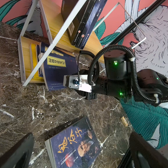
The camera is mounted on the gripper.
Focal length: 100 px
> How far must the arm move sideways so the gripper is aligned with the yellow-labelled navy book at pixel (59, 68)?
For the fingers to line up with the yellow-labelled navy book at pixel (59, 68), the hand should shift 79 millimetres to the left.
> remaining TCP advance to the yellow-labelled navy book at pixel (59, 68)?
The forward offset of the yellow-labelled navy book at pixel (59, 68) from the gripper's fingertips along the gripper's axis is 302 millimetres.
